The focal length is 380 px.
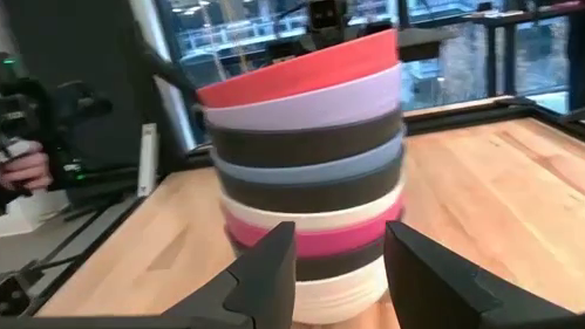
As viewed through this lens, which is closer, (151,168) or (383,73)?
(383,73)

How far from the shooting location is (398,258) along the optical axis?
3.52 inches

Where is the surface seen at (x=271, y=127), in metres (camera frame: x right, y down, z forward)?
(-0.012, -0.022, 0.224)

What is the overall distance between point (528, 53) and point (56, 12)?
147.49 inches

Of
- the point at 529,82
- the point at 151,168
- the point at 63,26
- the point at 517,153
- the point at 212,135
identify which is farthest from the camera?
the point at 529,82

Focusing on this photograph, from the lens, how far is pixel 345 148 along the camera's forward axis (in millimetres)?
228

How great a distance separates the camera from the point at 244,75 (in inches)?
8.75

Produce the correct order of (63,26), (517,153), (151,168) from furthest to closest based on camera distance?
(63,26) → (151,168) → (517,153)

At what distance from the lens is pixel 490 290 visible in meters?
0.06

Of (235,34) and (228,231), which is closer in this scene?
(228,231)

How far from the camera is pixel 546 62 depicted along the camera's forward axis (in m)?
3.14

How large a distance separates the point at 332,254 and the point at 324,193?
4.3 centimetres

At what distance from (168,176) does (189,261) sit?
1.182 feet

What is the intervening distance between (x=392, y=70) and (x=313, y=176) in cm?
8.3

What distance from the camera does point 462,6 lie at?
3175 millimetres

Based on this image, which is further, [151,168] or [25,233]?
[25,233]

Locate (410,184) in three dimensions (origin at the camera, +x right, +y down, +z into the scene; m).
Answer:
(0.169, 0.028, 0.534)

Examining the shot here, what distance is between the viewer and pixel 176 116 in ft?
2.62

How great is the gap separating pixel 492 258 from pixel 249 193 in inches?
9.98

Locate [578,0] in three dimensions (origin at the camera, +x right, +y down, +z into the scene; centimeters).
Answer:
(151.6, -87.1, 194.6)

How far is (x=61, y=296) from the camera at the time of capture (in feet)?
1.45

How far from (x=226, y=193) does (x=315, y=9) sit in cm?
39.0

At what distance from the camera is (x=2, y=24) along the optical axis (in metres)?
2.67
